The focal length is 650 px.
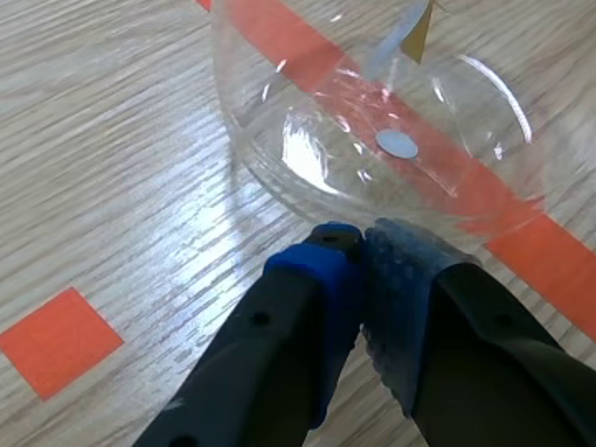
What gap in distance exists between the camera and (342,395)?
13.2 centimetres

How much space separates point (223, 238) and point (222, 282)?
0.012 metres

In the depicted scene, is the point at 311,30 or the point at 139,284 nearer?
the point at 139,284

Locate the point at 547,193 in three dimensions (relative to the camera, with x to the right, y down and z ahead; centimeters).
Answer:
(6.3, -0.8, 16.3)

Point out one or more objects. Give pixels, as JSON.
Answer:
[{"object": "foil leaves", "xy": [413, 23]}]

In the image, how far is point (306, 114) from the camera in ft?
0.575

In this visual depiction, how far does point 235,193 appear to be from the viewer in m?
0.160

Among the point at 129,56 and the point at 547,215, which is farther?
the point at 129,56

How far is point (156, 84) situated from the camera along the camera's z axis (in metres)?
0.181

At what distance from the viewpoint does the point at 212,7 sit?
202mm

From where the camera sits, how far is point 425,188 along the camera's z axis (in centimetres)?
16.2

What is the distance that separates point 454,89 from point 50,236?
0.373 ft

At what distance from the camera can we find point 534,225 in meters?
0.157

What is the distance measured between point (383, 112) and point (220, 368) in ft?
0.371

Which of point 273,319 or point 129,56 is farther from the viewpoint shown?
point 129,56

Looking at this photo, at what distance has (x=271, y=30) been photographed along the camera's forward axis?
7.66 inches

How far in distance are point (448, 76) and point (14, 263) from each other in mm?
124

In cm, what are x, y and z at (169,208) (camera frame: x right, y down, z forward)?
(-3.1, -0.4, 15.8)
